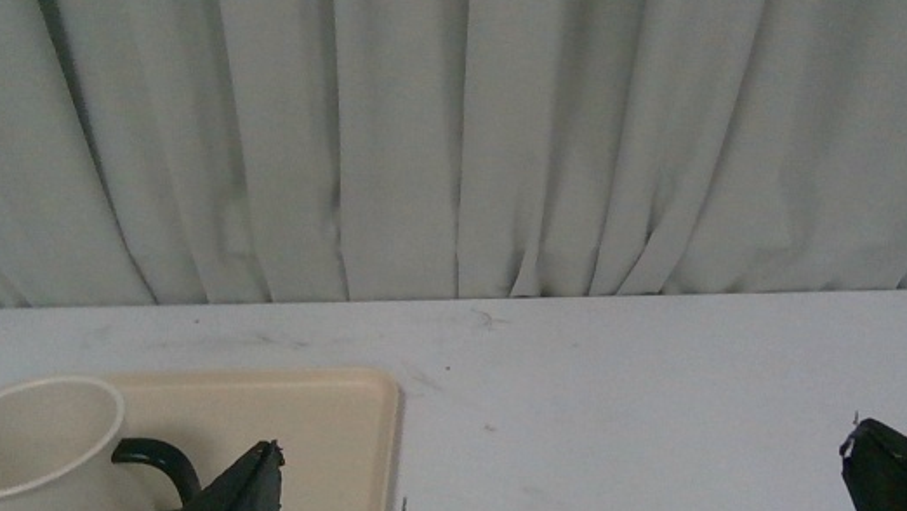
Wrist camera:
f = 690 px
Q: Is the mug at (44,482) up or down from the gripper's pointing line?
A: Down
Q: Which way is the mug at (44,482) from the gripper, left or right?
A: Left
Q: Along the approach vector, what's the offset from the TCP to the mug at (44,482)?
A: Around 0.164 m
